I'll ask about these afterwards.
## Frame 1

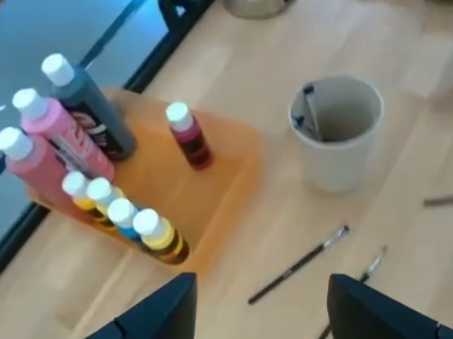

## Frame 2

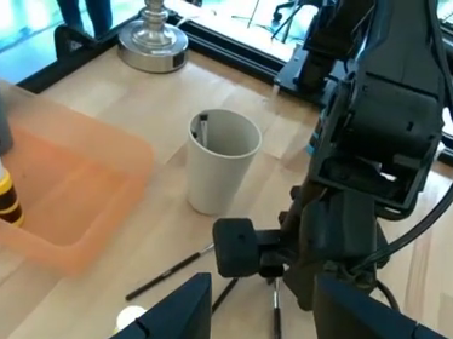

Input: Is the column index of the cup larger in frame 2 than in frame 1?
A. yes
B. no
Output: B.
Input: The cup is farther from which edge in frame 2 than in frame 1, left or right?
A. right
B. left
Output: A.
